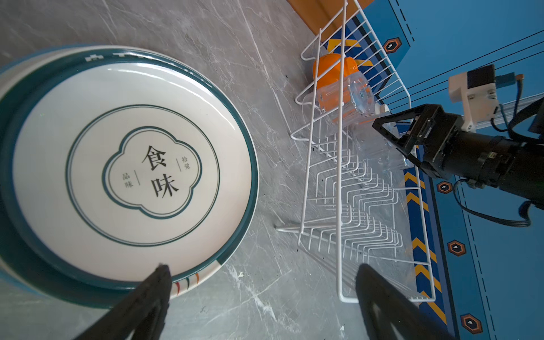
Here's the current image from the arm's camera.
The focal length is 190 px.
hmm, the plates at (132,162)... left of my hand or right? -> left
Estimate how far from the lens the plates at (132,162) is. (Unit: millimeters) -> 165 millimeters
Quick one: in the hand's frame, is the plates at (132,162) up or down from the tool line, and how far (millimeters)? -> 17 millimeters up
